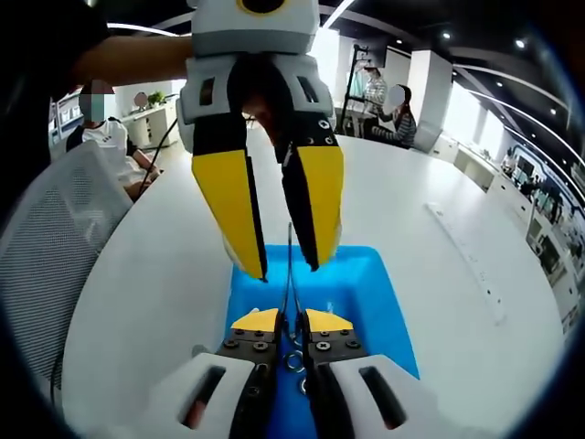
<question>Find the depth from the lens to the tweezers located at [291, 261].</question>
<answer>approximately 0.157m</answer>
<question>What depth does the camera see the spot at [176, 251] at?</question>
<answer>approximately 0.201m</answer>
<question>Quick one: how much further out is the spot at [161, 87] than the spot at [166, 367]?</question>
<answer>approximately 2.546m</answer>
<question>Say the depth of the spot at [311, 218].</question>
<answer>approximately 0.075m</answer>
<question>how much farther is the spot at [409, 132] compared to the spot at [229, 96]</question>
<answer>approximately 1.448m</answer>
